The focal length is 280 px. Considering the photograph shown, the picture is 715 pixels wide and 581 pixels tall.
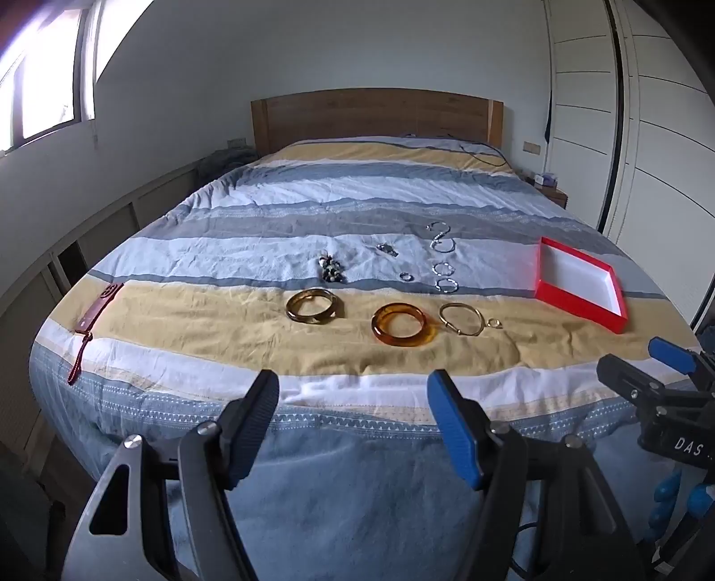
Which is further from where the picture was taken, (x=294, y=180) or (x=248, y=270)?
(x=294, y=180)

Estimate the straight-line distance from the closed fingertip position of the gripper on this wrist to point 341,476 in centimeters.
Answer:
13.0

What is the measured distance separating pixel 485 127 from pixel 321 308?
200.0 centimetres

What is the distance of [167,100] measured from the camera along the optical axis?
1.142 meters

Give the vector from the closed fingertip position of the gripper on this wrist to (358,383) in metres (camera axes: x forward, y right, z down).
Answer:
(0.167, 0.005, 0.058)

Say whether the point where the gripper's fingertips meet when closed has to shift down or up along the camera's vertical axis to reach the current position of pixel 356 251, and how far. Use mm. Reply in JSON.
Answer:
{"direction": "up", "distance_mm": 132}

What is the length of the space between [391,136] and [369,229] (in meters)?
1.301

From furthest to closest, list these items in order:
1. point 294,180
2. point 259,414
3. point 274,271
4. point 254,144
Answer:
point 254,144 > point 294,180 > point 274,271 > point 259,414

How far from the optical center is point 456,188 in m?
0.939

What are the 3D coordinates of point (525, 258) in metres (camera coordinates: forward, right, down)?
(0.511, 0.375, -0.092)

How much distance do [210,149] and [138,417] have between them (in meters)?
2.289

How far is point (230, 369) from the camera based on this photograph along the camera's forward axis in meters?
0.316

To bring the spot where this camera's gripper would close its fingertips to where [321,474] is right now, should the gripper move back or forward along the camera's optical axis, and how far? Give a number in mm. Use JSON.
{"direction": "forward", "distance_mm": 68}

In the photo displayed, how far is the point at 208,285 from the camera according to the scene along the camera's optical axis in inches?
17.99

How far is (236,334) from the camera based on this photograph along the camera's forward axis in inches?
14.39

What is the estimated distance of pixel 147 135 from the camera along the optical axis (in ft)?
3.607

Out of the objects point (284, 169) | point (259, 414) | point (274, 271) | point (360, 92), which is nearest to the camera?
point (259, 414)

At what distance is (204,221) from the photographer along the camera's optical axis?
730 mm

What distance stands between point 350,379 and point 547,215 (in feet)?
3.041

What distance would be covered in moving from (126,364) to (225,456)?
1.259 feet

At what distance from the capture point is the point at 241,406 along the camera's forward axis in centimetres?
8.2

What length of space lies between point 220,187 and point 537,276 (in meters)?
1.199

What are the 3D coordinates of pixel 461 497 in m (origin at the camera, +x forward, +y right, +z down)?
(0.182, 0.095, 0.172)

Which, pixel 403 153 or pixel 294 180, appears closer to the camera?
pixel 294 180

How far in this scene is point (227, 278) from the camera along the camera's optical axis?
0.475 metres

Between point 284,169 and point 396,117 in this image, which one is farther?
point 396,117

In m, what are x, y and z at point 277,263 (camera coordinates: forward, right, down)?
(0.510, -0.145, -0.073)
